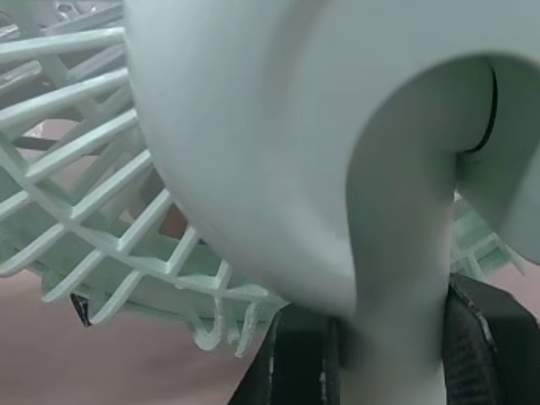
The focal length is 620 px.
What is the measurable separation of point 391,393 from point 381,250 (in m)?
0.03

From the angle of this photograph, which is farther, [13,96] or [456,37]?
[13,96]

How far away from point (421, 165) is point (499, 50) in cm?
1.6

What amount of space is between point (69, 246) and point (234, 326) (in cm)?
2.7

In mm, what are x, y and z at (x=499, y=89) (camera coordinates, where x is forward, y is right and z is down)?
(62, 23, -11)

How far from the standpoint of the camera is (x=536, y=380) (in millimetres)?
62

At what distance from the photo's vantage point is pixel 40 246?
85 millimetres

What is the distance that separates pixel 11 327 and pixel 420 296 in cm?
25.2

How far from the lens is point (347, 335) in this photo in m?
0.09

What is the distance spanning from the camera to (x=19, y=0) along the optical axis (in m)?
0.07

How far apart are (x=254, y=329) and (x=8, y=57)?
0.05 m

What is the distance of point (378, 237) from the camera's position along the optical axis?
0.241 feet

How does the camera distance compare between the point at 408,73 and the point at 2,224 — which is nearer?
the point at 408,73

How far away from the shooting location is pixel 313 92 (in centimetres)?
5.6

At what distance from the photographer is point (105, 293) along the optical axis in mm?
92

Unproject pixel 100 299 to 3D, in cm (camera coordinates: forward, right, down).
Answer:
(9.2, -2.4, 1.4)

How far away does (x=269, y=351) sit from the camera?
0.238 feet

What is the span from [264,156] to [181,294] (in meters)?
0.04

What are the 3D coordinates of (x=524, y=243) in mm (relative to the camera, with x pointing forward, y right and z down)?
(67, 29, 5)

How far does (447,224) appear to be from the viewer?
7.6 cm
